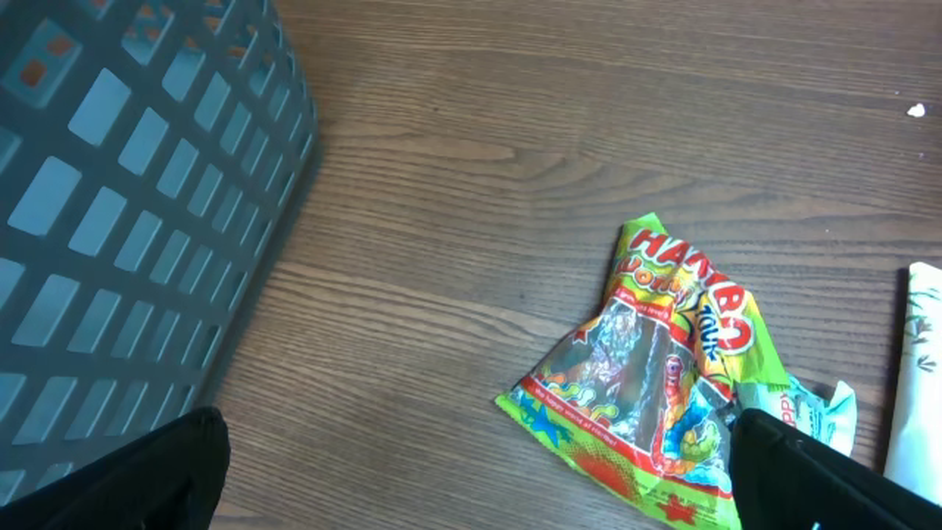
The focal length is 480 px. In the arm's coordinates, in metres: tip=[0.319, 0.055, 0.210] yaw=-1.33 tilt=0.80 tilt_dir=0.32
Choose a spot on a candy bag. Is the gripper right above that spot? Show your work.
Candy bag: at (623, 402)
Spot straight below the gripper: (498, 434)
Error right in the image ≈ 0.070 m
Error up in the image ≈ 0.018 m
Image right, in the arm's axes = (cos(yaw), sin(yaw)) = (cos(-1.33), sin(-1.33)) = (0.238, -0.971)
Image up, in the arm's axes = (-sin(yaw), cos(yaw)) = (0.971, 0.238)
Move = error right * image right + error up * image up = 0.070 * (0.238, -0.971) + 0.018 * (0.971, 0.238) = (0.034, -0.064) m
Target = tip + move = (0.319, 0.055) + (0.034, -0.064) = (0.353, -0.009) m
Distance to move = sqrt(0.034^2 + (-0.064)^2) = 0.072 m
Lined up (within 0.02 m)? 0.072 >= 0.02, so no
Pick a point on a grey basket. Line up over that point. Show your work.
Grey basket: at (158, 115)
Spot straight below the gripper: (498, 434)
Error right in the image ≈ -0.135 m
Error up in the image ≈ 0.124 m
Image right, in the arm's axes = (cos(yaw), sin(yaw)) = (cos(-1.33), sin(-1.33)) = (0.238, -0.971)
Image up, in the arm's axes = (-sin(yaw), cos(yaw)) = (0.971, 0.238)
Move = error right * image right + error up * image up = -0.135 * (0.238, -0.971) + 0.124 * (0.971, 0.238) = (0.088, 0.161) m
Target = tip + move = (0.319, 0.055) + (0.088, 0.161) = (0.407, 0.216) m
Distance to move = sqrt(0.088^2 + 0.161^2) = 0.183 m
Already lined up (within 0.02 m)? 0.183 >= 0.02, so no
